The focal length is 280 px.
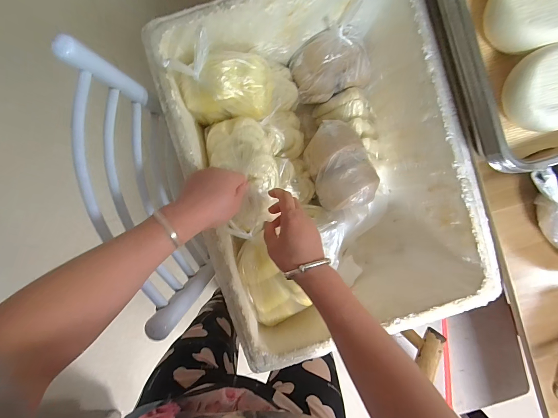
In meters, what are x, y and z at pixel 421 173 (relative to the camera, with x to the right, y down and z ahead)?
(0.274, -0.069, 0.547)

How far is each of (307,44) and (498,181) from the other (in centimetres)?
43.8

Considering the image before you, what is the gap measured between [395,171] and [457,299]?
307mm

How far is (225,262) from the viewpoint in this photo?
17.69 inches

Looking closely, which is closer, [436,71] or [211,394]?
[211,394]

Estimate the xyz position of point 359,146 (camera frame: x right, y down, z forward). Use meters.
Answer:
(0.162, -0.125, 0.571)

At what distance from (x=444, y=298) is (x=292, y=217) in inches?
11.95

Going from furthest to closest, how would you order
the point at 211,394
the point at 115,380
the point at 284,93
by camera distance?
the point at 115,380 > the point at 284,93 > the point at 211,394

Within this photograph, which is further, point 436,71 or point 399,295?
point 399,295

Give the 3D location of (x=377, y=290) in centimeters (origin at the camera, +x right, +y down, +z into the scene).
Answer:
(19.9, 16.4, 57.1)

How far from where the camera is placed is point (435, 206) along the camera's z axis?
0.53 meters

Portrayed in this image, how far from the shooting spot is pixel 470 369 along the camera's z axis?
78.2 centimetres

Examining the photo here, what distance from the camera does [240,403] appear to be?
31.2 cm

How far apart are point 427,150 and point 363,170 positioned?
0.380 feet

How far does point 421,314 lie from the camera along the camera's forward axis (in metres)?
0.46

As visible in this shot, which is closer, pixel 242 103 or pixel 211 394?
pixel 211 394

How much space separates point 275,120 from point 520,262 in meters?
0.50

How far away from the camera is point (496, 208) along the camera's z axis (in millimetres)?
452

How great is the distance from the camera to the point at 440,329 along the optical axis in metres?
0.77

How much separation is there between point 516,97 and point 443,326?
628 mm

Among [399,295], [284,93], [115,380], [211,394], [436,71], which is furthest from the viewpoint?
[115,380]

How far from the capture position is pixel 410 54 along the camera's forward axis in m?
0.47

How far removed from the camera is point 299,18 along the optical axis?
1.707 ft
